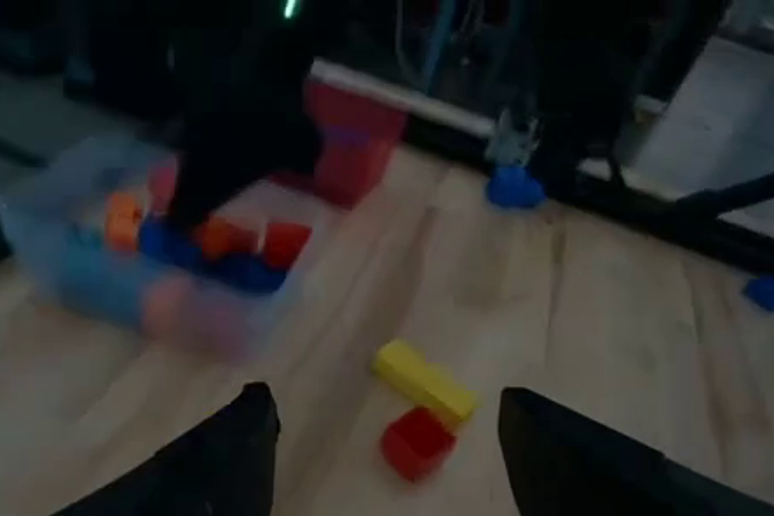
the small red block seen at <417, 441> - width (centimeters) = 3.6
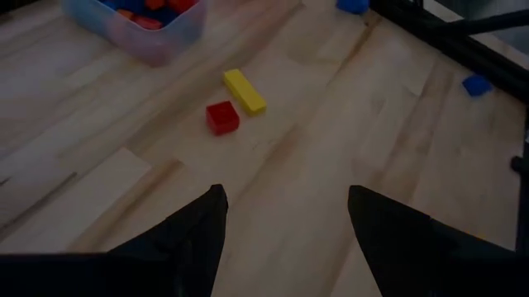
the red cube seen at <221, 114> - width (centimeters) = 3.6
